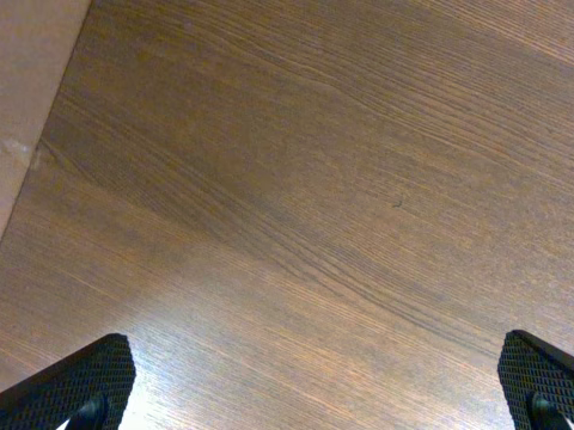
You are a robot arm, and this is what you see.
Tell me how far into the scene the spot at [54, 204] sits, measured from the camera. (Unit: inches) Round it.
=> Around 16 in.
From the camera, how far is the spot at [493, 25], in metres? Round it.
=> Around 0.33 m.
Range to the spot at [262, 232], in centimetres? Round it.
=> Around 38 cm.
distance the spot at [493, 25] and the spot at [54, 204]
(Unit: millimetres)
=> Around 459 mm.
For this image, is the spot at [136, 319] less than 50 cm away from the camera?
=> Yep.
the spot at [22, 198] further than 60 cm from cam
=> Nope.
